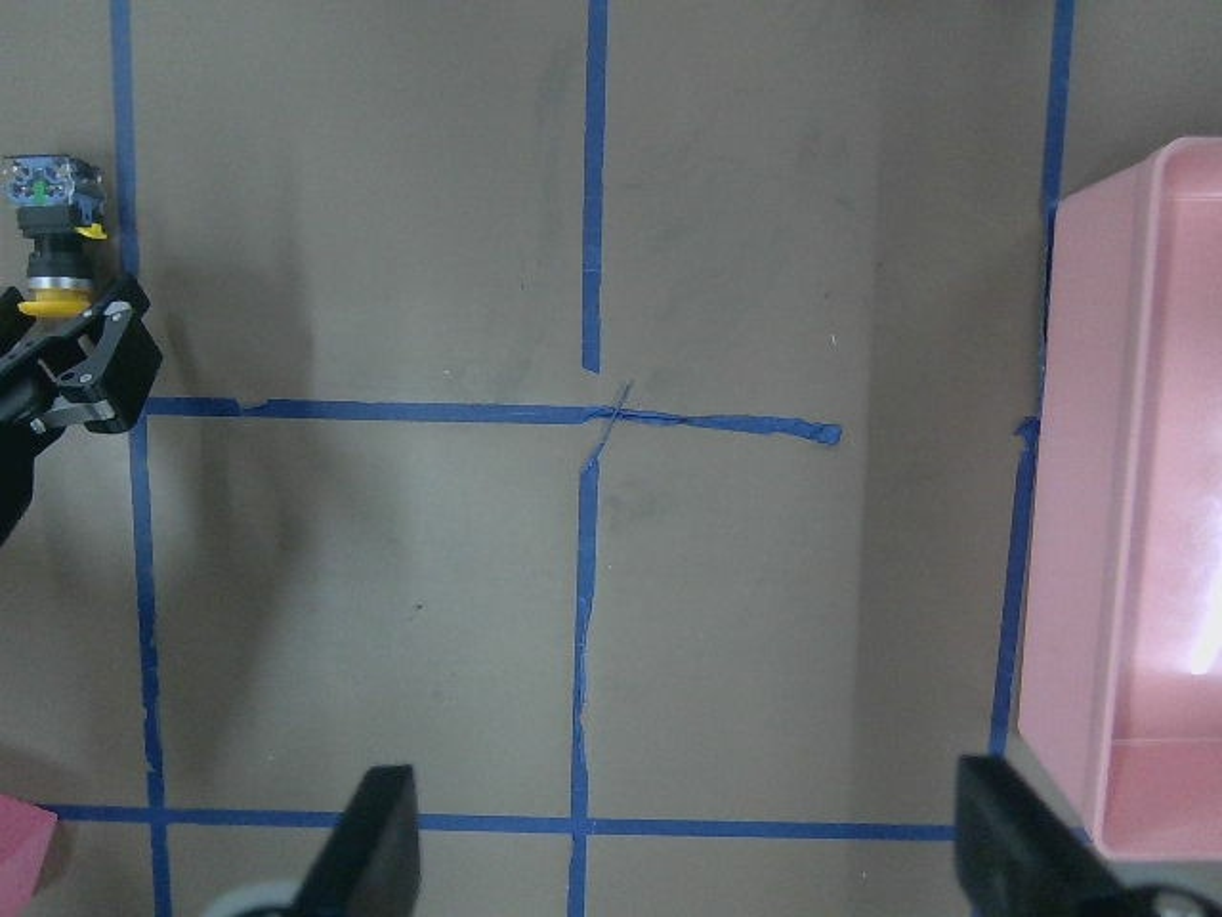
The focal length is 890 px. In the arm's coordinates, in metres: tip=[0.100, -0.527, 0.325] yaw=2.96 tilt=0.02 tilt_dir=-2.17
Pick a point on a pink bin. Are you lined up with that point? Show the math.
Pink bin: at (1127, 291)
Spot straight below the gripper: (637, 517)
Gap right in the picture ~ 0.211 m
Gap up in the picture ~ 0.107 m
Picture right, in the arm's axes = (cos(yaw), sin(yaw)) = (cos(2.96), sin(2.96)) = (-0.984, 0.181)
Picture up, in the arm's axes = (-sin(yaw), cos(yaw)) = (-0.181, -0.984)
Move = gap right * picture right + gap up * picture up = 0.211 * (-0.984, 0.181) + 0.107 * (-0.181, -0.984) = (-0.227, -0.067) m
Goal = tip + move = (0.100, -0.527) + (-0.227, -0.067) = (-0.127, -0.594) m
Distance to move = sqrt((-0.227)**2 + (-0.067)**2) = 0.237 m
Lined up (within 0.02 m)? 0.237 >= 0.02, so no
